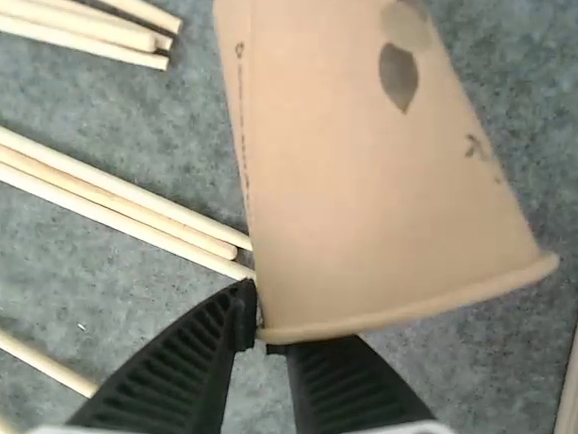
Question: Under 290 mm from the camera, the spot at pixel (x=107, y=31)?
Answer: Yes.

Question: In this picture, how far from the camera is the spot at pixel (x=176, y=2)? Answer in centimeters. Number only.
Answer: 14.8

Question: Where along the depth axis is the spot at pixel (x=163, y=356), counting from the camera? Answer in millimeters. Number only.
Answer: 97

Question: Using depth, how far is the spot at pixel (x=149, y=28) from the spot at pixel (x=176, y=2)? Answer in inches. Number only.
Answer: 0.5

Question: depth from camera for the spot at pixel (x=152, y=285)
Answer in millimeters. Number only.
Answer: 168

